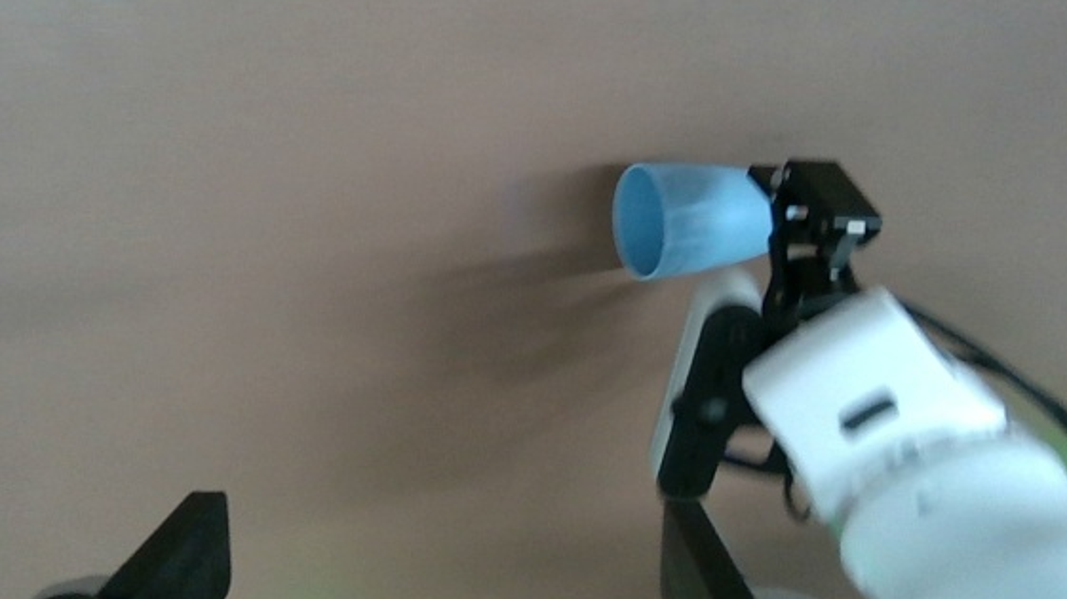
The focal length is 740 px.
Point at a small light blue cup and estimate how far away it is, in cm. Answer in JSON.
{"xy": [683, 215], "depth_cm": 47.6}
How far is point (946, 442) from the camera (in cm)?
28.3
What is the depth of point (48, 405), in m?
0.509
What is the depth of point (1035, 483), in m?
0.264
